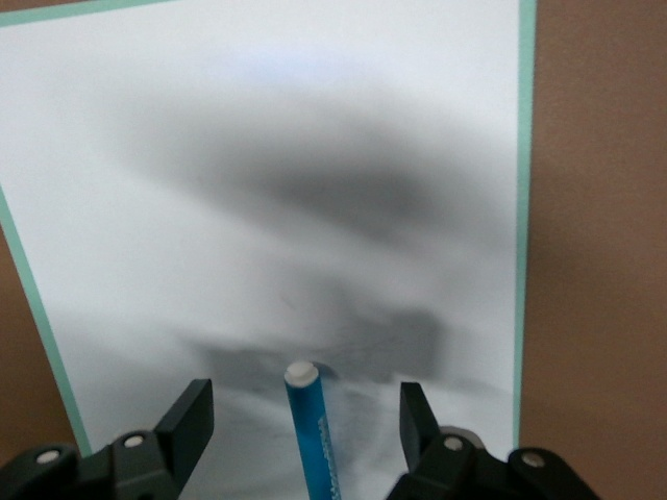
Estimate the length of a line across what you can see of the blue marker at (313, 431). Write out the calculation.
True size: about 1.5 cm
Edges: (296, 435), (328, 428)
Size in the image = sqrt((328 - 296)^2 + (435 - 428)^2) = 33 px
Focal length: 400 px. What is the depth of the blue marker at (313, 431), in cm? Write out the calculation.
Distance = focal length * true size / size in the image = 400 * 1.5 / 33 = 18.2 cm
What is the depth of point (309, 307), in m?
0.175
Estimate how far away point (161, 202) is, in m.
0.167
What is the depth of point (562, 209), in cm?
15.8
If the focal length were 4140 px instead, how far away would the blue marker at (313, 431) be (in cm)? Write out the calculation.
Distance = focal length * true size / size in the image = 4140 * 1.5 / 33 = 188.2 cm
